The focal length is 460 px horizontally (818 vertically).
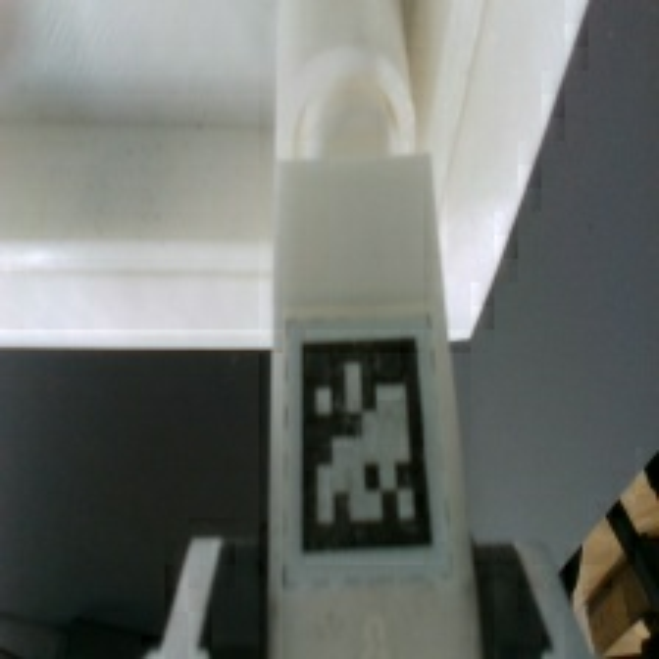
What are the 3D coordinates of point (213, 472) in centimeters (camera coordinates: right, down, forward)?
(-6.5, 4.5, 25.1)

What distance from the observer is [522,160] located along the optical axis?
0.115 metres

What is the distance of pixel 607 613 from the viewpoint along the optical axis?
90.68 inches

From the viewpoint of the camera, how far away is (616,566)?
2.251 meters

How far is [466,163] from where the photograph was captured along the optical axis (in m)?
0.114

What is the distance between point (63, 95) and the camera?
0.426 ft

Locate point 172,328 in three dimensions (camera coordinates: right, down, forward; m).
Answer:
(-0.048, 0.001, 0.139)

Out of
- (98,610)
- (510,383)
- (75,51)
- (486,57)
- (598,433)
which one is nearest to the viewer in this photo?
(486,57)

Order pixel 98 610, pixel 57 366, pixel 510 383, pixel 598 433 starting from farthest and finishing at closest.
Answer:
pixel 98 610
pixel 598 433
pixel 510 383
pixel 57 366

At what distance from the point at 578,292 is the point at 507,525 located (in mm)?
142

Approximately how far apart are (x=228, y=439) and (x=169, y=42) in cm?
13.3

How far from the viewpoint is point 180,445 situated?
0.235 m

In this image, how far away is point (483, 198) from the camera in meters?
0.120

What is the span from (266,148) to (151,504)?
0.177 metres

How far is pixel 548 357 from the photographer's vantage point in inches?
8.43

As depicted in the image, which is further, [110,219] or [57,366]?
[57,366]

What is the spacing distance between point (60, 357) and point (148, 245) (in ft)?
0.324

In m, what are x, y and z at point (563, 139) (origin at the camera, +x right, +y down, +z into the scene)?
(0.075, -0.034, 0.153)

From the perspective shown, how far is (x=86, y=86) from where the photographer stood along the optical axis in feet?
0.423

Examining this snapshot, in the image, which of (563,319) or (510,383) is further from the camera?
(510,383)

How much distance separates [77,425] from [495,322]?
19.3 cm

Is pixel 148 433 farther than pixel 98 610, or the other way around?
pixel 98 610

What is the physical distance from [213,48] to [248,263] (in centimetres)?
3.4
